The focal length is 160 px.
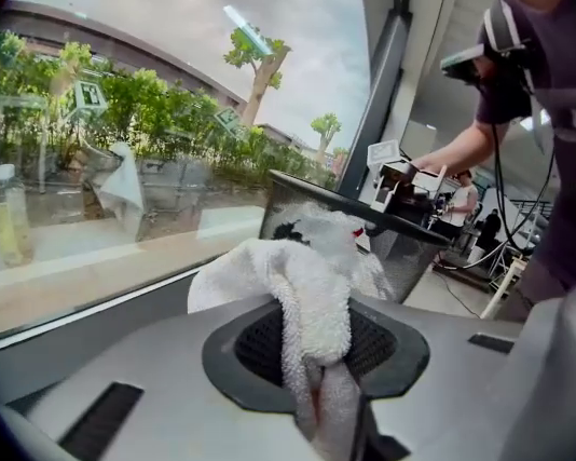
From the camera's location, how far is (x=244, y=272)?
4.43 inches

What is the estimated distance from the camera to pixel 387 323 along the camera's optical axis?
2.62 inches

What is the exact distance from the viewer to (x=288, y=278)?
0.104m

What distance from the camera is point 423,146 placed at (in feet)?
4.122

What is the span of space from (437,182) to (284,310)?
0.967 feet

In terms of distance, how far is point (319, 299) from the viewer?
0.095 m

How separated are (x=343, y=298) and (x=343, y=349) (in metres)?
0.031

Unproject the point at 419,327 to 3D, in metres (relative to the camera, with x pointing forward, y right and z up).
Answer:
(0.057, 0.060, -0.048)

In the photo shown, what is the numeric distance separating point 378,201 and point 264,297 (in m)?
0.245

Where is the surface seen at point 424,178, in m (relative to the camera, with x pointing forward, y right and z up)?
(0.211, 0.230, 0.085)

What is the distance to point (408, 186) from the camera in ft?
0.775

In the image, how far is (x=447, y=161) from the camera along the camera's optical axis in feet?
0.712

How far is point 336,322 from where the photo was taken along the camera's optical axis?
0.087 m

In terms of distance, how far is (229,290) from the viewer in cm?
11.4

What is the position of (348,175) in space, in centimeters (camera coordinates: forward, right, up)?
(95.1, 38.4, 35.0)
